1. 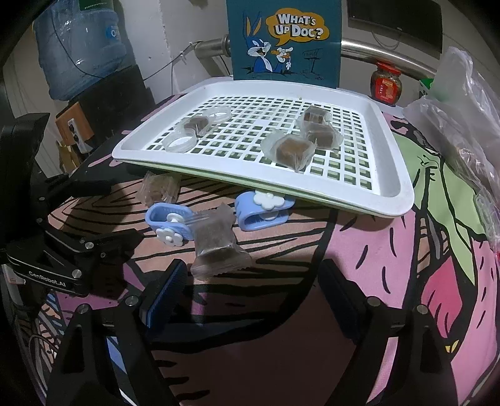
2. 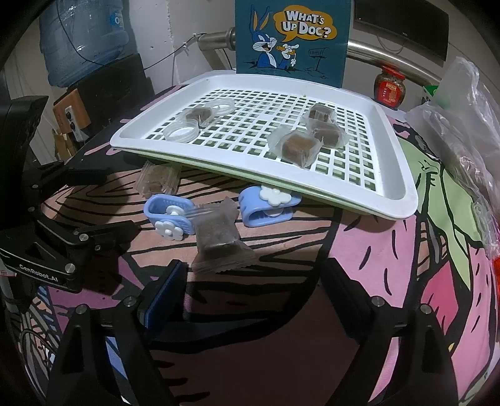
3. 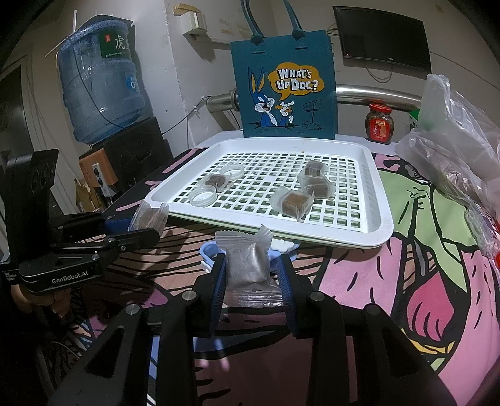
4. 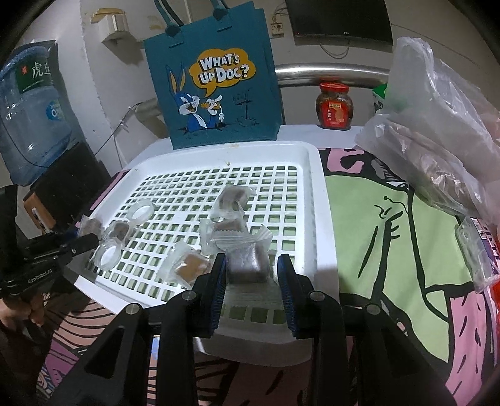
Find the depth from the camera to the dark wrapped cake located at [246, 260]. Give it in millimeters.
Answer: 127 millimetres
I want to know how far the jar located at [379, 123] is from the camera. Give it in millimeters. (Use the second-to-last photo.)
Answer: 381 millimetres
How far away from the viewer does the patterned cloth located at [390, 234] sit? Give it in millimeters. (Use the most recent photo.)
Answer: 155 millimetres
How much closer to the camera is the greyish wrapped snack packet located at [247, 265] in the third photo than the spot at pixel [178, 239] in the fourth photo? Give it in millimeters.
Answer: 79 millimetres
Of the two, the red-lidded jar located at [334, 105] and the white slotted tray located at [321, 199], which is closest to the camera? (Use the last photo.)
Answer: The white slotted tray
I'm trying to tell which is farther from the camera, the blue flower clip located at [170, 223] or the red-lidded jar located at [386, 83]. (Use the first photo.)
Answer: The red-lidded jar
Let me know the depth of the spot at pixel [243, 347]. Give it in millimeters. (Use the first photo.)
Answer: 91 millimetres
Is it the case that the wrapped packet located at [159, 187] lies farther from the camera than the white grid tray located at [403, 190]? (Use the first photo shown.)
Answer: Yes
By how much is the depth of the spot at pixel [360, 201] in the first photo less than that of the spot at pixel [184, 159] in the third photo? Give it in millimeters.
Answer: 372 millimetres
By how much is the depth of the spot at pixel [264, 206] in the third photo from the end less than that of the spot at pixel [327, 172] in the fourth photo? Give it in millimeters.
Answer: 126 millimetres
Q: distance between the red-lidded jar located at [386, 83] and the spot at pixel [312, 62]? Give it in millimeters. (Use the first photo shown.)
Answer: 186 millimetres
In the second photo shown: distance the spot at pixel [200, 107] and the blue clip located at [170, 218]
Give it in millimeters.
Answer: 161 millimetres
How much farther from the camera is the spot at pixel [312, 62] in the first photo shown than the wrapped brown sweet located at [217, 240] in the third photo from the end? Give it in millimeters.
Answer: 209 millimetres
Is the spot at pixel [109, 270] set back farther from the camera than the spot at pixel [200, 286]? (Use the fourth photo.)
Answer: Yes
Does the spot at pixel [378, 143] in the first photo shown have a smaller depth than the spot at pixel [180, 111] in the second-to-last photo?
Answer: Yes
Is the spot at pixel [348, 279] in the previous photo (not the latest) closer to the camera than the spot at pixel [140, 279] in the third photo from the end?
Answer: No
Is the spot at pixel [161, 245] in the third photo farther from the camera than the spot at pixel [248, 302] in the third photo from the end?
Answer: Yes
